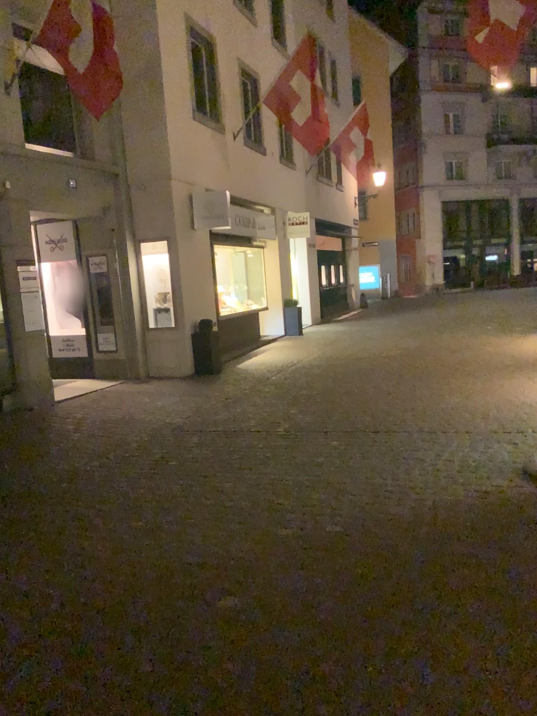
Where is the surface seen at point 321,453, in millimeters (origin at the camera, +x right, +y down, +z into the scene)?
(447, 848, 4887)

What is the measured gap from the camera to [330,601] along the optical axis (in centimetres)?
269

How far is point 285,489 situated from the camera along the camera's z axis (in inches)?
165

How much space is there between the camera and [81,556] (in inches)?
138

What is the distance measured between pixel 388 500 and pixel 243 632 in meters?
1.50

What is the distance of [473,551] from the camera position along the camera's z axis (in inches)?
117

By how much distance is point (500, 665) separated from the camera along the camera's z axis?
213cm

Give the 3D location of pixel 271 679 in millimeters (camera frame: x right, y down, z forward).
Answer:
(15, 1232, 2219)

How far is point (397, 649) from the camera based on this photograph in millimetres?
2295

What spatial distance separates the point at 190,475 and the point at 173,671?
8.01 feet

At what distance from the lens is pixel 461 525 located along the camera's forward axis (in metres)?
3.26

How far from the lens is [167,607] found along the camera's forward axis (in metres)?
2.82

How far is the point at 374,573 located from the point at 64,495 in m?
2.75

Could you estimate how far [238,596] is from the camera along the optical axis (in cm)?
284

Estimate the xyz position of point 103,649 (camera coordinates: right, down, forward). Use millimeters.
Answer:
(-707, 1289, 2561)
